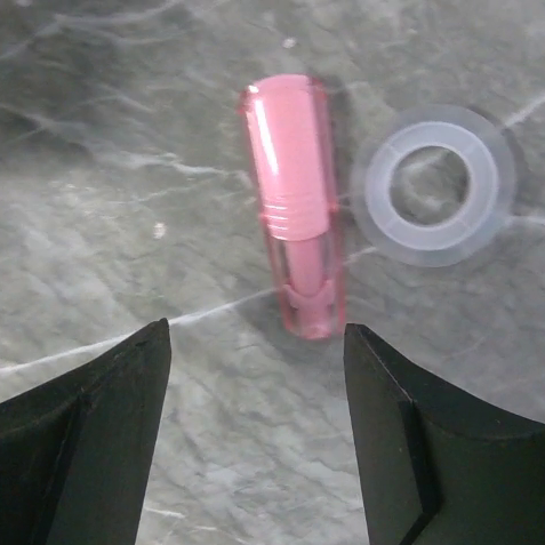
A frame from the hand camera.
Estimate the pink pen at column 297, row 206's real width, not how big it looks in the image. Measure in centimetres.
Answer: 2.5
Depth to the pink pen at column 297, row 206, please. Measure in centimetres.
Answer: 15.3
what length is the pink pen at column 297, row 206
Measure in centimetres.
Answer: 8.8
